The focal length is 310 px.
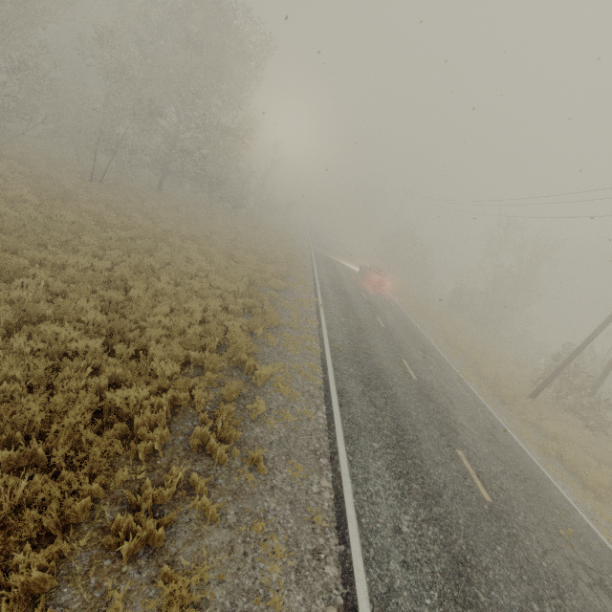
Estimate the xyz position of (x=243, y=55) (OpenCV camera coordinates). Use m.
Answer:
(-4.17, -16.66, 20.39)

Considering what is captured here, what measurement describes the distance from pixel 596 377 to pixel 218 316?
1959cm

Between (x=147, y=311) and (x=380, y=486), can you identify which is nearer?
(x=380, y=486)

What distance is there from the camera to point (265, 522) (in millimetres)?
4801

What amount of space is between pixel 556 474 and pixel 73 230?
18744 mm

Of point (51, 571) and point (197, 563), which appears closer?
point (51, 571)

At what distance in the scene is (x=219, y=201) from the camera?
103 ft

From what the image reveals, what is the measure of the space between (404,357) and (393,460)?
6.98 meters

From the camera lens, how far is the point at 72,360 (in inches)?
253

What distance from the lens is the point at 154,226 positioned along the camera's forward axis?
1619 cm

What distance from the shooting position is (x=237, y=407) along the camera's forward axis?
6.84m

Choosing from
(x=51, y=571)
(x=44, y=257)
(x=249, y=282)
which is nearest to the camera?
(x=51, y=571)

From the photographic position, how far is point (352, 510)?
17.9 ft

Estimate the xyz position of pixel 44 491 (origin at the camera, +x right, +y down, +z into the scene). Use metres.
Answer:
(-3.24, 2.29, 3.79)

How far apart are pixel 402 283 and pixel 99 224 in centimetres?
3063

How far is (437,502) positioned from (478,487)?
171 centimetres

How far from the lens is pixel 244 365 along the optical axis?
8305mm

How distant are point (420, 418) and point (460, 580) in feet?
14.5

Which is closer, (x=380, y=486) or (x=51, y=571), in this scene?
(x=51, y=571)

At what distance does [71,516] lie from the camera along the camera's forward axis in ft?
12.9

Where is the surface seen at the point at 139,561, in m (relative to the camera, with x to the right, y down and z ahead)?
(-2.05, 3.14, 3.76)

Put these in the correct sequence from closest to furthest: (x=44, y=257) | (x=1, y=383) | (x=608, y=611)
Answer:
(x=1, y=383), (x=608, y=611), (x=44, y=257)
